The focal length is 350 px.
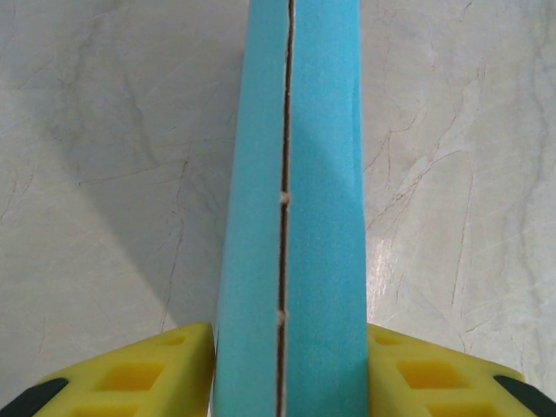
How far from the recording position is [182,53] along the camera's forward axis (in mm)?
229

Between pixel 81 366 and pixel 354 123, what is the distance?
3.03 inches

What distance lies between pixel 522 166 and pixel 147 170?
0.896ft

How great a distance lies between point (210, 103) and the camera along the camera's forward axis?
223 mm

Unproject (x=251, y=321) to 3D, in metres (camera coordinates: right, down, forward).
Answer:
(-0.005, 0.023, 0.071)

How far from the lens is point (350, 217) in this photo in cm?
7.6

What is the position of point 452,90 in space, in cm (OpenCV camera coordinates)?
(13.8, -9.4, 27.8)

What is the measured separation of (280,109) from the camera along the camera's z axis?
0.261ft

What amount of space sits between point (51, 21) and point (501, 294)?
33.6cm

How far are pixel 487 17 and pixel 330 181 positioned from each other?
1.119 ft

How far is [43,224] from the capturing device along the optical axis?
0.591 feet

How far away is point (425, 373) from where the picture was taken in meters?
0.071

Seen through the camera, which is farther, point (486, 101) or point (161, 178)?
point (486, 101)

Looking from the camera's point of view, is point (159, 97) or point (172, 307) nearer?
point (172, 307)

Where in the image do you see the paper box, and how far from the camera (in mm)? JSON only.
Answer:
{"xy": [296, 173], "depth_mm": 76}

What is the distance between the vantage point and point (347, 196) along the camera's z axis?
0.252 feet

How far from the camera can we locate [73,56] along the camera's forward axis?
0.211 metres

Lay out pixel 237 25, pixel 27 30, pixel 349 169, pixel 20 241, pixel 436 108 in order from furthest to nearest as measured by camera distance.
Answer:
1. pixel 436 108
2. pixel 237 25
3. pixel 27 30
4. pixel 20 241
5. pixel 349 169
